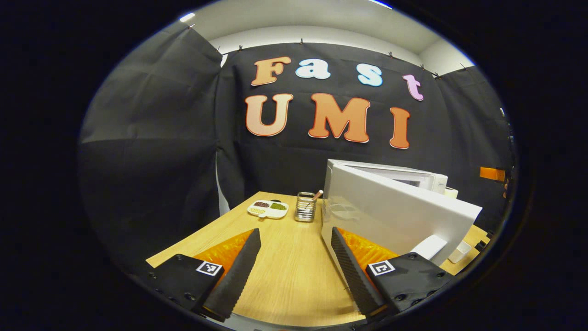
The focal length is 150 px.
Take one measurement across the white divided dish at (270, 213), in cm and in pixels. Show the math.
Real size: about 16.9 cm
Opposite edges: (247, 207), (287, 211)
Apparent size = sqrt((287 - 247)^2 + (211 - 207)^2) = 40 px
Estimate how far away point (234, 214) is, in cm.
52.6
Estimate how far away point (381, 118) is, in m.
0.756
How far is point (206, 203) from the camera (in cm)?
87.3
